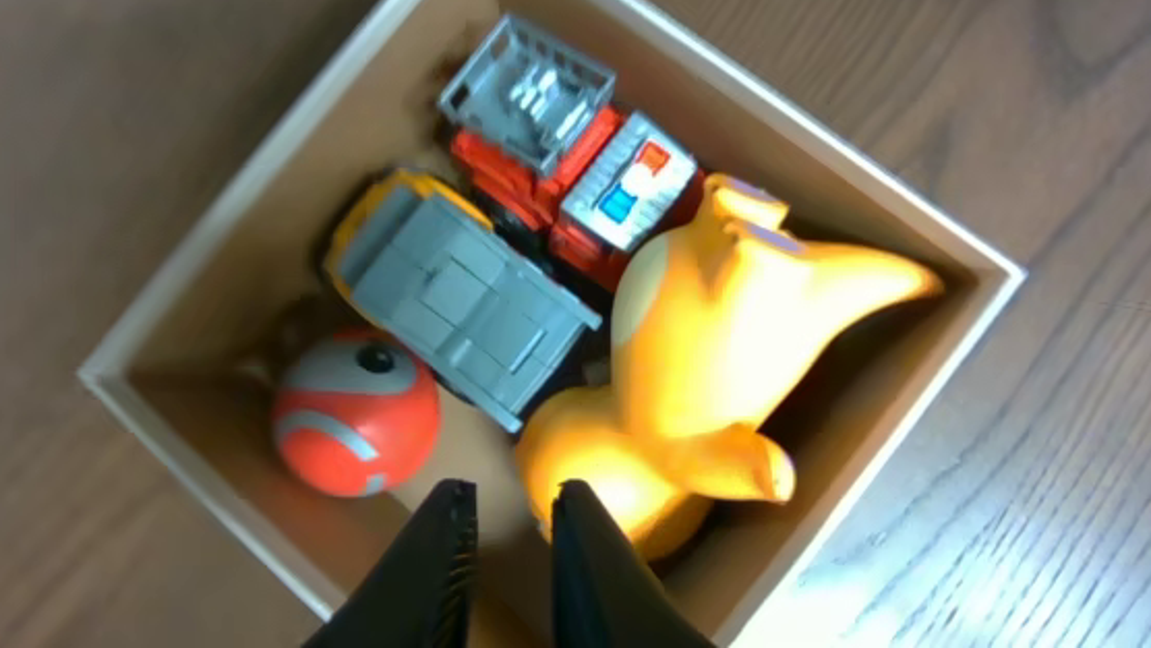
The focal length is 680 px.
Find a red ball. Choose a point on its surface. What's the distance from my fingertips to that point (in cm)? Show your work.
Where the fingertips would meet: pixel (496, 513), depth ≈ 9.5 cm
Red ball: pixel (359, 392), depth ≈ 21.7 cm
Forward = object depth - fingertip depth = 21.7 - 9.5 = 12.2 cm
Right of the fingertips ≈ -4.6 cm
Down from the fingertips ≈ 0.4 cm
Total distance = √(forward² + right² + down²) = √(12.2² + (-4.6)² + 0.4²) = 13.0 cm
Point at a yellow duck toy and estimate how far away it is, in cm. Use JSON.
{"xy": [735, 299], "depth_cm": 19.1}
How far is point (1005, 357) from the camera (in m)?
0.265
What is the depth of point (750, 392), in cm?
19.7
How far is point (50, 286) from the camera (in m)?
0.305
